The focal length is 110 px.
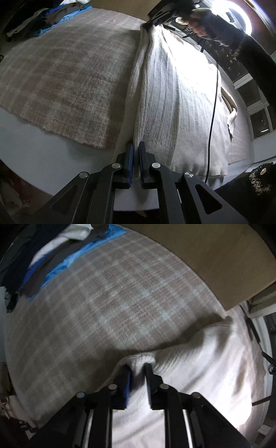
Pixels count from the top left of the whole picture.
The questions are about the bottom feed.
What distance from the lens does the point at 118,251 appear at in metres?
0.185

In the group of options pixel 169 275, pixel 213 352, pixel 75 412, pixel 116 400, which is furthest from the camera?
pixel 169 275

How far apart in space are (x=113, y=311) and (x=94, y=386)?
124 mm

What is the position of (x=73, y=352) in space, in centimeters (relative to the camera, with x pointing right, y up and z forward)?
(-10.9, -2.4, 15.3)

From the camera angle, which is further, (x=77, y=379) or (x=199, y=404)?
(x=77, y=379)

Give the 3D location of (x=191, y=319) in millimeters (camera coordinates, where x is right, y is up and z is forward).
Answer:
(91, 32, 159)

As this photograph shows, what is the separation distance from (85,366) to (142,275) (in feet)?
0.615

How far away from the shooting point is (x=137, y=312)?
161mm

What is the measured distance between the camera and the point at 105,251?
186 millimetres

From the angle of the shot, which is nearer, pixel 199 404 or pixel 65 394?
pixel 199 404

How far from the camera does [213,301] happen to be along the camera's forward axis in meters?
0.165

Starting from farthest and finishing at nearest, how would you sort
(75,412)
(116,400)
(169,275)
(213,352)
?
(169,275)
(213,352)
(116,400)
(75,412)

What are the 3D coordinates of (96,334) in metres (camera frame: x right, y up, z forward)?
(-0.064, 0.006, 0.157)

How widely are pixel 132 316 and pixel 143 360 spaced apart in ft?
0.239

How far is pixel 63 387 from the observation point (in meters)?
0.143

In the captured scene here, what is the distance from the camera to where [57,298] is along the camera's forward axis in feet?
0.552

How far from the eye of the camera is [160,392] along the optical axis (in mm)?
75

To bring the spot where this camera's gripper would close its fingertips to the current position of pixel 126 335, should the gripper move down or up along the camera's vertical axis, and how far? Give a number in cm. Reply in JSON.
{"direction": "up", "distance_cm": 4.1}

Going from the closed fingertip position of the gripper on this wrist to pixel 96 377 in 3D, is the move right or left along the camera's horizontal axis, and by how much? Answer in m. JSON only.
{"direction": "left", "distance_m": 0.065}

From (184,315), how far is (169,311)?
0.027 m

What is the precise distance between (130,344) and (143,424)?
13.1 cm

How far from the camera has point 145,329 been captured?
0.157m

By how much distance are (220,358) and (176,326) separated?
94mm

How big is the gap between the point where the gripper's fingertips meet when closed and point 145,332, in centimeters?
5.4

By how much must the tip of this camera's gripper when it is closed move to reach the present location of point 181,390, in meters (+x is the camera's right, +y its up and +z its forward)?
(0.062, -0.038, 0.001)

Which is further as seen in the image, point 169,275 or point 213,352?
point 169,275

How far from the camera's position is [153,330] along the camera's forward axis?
15.7 centimetres
